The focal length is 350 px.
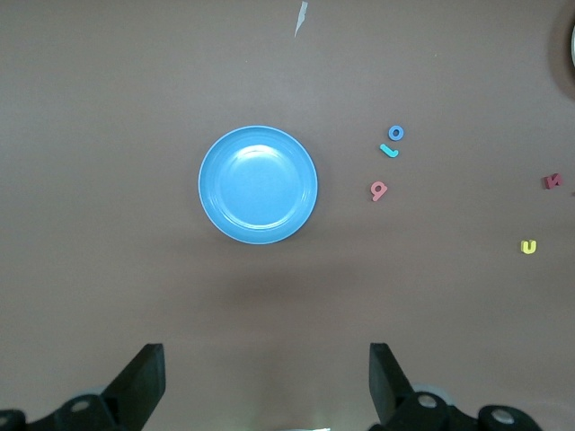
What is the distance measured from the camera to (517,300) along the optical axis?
2.140 ft

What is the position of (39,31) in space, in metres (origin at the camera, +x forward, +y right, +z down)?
(0.550, -0.398, -0.299)

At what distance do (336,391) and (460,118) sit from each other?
55.6 cm

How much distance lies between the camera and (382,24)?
1.829 ft

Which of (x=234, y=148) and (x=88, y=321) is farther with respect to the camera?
(x=88, y=321)

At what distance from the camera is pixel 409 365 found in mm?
671

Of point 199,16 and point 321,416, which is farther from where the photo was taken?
point 321,416

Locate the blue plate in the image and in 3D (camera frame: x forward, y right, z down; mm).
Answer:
(257, 184), at (598, -56, -60)

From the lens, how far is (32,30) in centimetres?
55.0

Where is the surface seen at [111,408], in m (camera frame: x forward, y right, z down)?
(0.111, -0.057, 0.061)

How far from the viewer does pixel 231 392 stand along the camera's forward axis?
2.217ft

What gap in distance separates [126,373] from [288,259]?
509mm

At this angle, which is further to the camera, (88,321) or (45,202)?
(88,321)

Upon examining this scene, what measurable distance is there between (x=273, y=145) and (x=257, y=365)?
412 millimetres

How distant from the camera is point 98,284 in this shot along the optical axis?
2.067ft

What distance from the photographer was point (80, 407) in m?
0.102

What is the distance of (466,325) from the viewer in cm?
65.9

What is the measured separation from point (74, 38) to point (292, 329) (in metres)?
0.616
